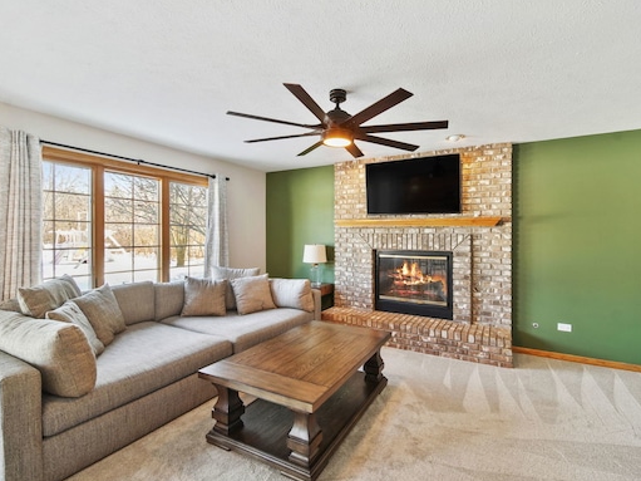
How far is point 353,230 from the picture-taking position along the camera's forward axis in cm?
468

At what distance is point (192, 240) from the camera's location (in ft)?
14.7

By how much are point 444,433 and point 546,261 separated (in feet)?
7.99

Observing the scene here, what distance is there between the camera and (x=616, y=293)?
10.6 feet

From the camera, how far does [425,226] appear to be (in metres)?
4.11

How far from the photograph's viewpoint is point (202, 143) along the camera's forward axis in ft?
12.6

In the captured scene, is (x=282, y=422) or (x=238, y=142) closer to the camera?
(x=282, y=422)

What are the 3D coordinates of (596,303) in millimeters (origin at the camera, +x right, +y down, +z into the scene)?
(2904, 659, 3326)

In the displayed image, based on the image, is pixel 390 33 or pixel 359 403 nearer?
pixel 390 33

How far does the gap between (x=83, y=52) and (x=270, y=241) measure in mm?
3839

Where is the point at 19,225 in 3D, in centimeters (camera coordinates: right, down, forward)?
(-246, -12, 278)

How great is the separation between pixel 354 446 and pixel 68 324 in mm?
1840

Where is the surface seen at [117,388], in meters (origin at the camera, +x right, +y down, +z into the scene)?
(-1.24, 0.91, 2.06)

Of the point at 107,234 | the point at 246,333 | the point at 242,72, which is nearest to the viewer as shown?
the point at 242,72

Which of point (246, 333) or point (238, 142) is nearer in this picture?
point (246, 333)

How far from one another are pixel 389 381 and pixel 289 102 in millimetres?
2555

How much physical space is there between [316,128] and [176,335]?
82.5 inches

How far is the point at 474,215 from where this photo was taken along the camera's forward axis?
12.6 feet

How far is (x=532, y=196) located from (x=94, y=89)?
14.0ft

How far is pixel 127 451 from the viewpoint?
206cm

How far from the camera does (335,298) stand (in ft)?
15.8

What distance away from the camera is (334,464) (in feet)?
6.23

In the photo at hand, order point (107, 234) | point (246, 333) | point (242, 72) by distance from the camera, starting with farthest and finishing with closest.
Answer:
point (107, 234)
point (246, 333)
point (242, 72)
